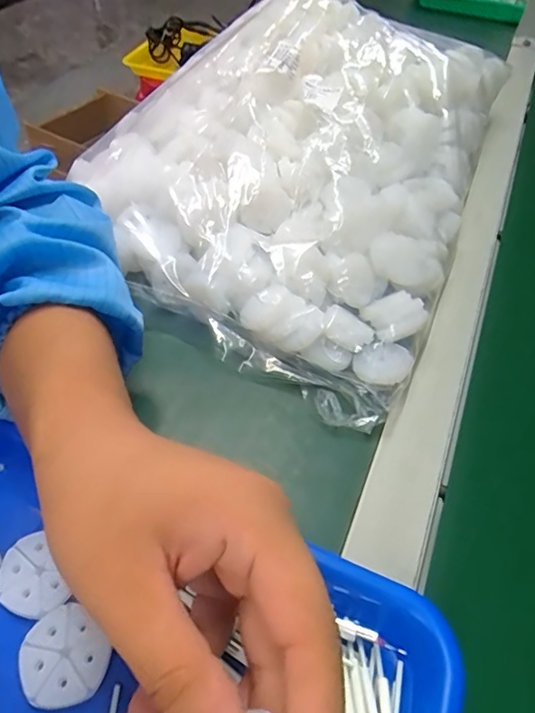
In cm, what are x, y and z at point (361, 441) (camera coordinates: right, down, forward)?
(5.8, 5.2, 31.5)

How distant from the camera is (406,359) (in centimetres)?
33.4

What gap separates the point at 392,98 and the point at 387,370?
0.264 meters

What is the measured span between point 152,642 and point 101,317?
16.4 centimetres

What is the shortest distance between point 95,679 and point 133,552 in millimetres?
100

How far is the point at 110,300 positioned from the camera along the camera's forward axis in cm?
26.4

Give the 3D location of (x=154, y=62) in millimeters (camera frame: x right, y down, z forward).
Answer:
(-226, -591, 978)

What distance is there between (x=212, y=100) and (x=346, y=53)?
0.139m

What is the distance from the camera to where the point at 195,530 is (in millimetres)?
167

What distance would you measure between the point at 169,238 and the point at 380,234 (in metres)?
0.157

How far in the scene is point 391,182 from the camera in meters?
0.402

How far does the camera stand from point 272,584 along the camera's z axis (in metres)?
0.159

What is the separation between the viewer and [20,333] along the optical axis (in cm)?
24.6

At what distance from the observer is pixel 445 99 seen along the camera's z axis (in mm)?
453

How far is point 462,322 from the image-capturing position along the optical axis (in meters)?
0.384

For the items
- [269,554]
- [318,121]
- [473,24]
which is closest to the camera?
[269,554]

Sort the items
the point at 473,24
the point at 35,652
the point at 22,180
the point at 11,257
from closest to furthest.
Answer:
the point at 35,652 < the point at 11,257 < the point at 22,180 < the point at 473,24

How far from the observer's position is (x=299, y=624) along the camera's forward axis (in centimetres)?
15.2

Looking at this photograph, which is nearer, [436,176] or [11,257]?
[11,257]

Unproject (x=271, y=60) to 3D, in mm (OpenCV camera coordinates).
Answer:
(4, -252, 416)

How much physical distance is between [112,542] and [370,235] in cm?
28.1

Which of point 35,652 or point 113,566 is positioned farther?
point 35,652
